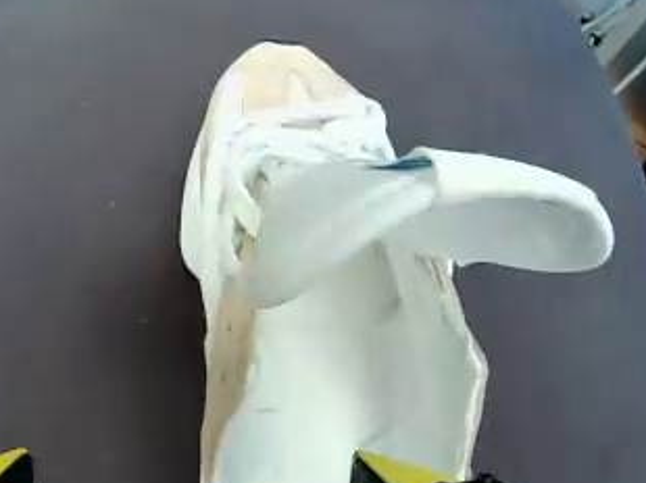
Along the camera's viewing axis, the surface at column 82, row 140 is 22.4 cm out.
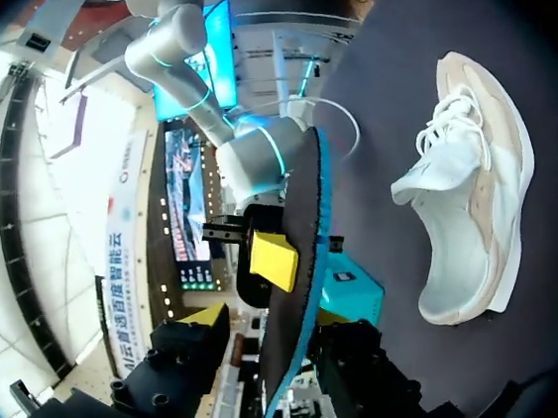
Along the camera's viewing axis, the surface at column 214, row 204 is 637.3 cm out.
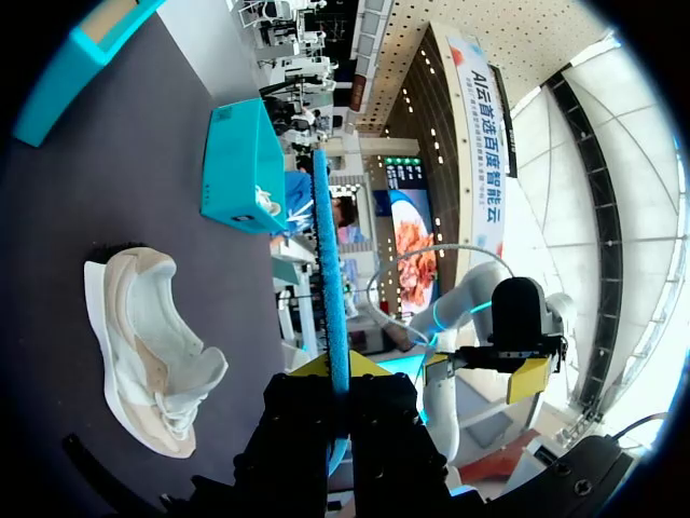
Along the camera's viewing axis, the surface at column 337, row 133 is 703.0 cm out.
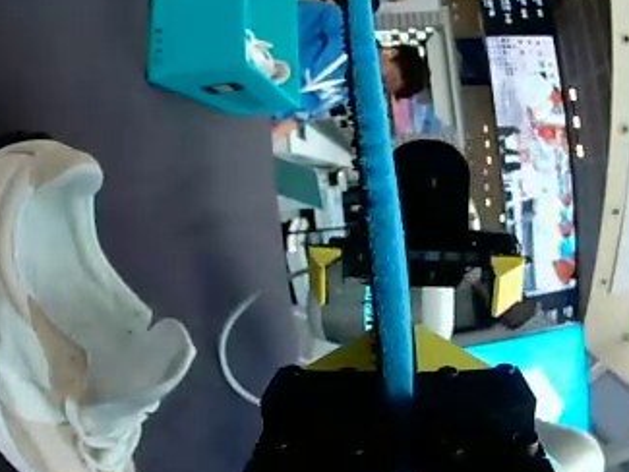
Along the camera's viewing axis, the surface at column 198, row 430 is 51.3 cm out.
